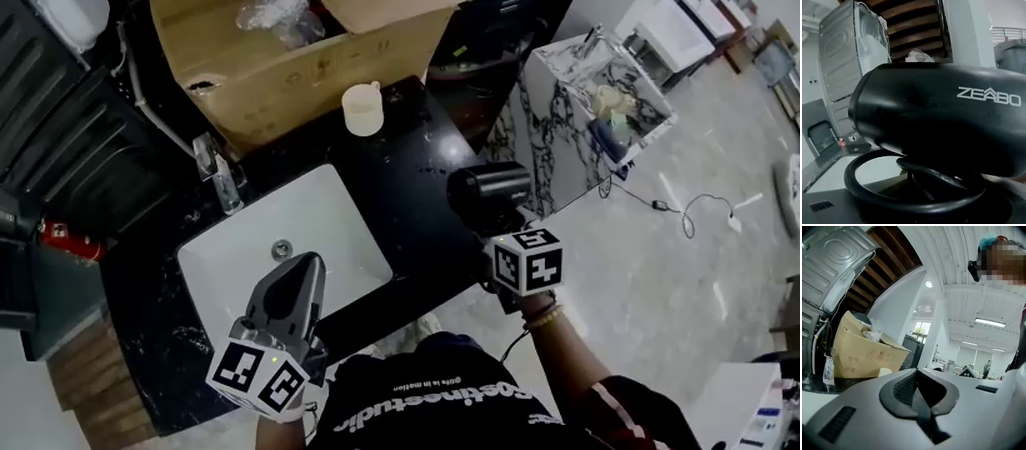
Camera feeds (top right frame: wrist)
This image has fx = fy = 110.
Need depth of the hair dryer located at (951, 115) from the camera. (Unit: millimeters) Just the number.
62
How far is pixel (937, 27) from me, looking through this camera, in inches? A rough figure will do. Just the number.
65
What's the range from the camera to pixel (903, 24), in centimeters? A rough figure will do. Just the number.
164
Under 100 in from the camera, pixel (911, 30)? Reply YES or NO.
YES
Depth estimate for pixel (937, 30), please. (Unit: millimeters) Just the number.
1692
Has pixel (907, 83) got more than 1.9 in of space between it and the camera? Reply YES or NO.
YES
